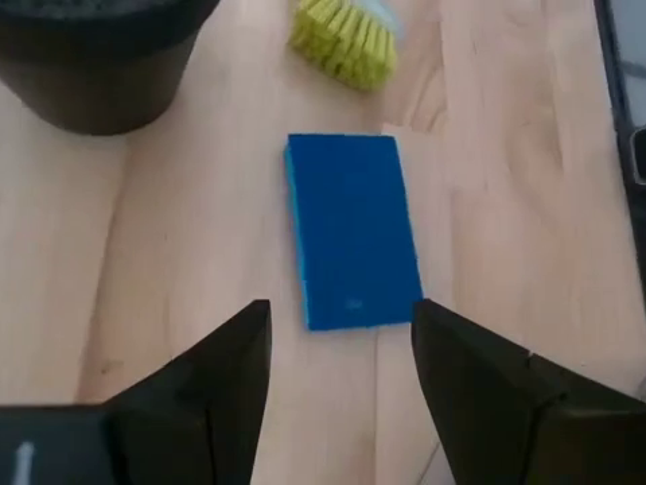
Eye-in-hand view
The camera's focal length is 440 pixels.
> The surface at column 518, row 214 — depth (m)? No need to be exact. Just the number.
0.29
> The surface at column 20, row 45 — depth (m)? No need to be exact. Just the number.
0.12
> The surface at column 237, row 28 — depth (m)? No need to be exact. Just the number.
0.25
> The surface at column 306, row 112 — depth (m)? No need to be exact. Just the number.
0.25
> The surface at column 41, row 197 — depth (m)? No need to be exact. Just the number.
0.19
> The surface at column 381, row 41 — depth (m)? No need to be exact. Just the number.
0.25
